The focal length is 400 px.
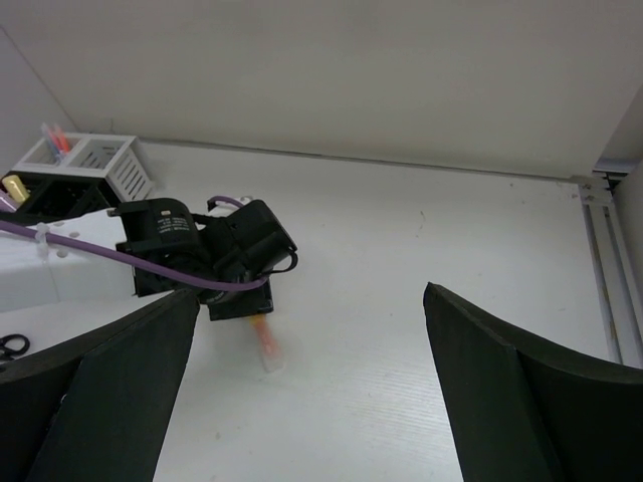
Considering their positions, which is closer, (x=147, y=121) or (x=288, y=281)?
(x=288, y=281)

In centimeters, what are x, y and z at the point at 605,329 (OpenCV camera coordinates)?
(38.1, 11.6, 53.0)

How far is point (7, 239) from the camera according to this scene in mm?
295

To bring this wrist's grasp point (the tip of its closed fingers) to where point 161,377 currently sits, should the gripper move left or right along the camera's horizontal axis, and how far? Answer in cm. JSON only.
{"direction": "left", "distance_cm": 4.3}

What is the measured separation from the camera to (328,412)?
1.631 feet

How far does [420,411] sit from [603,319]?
0.29m

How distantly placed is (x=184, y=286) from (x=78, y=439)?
0.29 meters

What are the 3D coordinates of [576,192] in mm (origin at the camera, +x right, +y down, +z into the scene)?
(440, -90, 684)

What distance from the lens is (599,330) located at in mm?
527

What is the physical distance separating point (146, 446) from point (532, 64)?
26.71 inches

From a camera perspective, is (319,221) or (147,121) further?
(147,121)

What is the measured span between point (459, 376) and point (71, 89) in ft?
3.46

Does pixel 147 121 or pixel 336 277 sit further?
pixel 147 121

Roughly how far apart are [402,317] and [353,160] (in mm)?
358

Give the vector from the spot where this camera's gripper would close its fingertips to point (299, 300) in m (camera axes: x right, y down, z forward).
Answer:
(-0.030, 0.067, 0.453)

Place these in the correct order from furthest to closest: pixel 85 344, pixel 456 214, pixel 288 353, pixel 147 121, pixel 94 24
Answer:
pixel 147 121 > pixel 94 24 > pixel 456 214 > pixel 288 353 > pixel 85 344

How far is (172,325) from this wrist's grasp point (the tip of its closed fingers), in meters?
0.05

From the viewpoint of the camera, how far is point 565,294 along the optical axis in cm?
56.5

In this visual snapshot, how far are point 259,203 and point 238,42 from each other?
0.42 metres

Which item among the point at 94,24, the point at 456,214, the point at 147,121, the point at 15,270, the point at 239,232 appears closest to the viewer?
the point at 15,270

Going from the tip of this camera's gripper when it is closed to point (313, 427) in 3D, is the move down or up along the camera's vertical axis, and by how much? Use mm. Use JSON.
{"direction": "down", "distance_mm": 207}

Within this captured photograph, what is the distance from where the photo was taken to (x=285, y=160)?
81.2 centimetres

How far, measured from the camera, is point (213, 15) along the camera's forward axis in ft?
2.15

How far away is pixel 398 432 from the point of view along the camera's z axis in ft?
1.56

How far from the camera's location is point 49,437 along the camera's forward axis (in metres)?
0.07

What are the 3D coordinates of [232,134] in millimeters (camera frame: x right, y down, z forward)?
(-196, -237, 856)

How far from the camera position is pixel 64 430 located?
0.07m
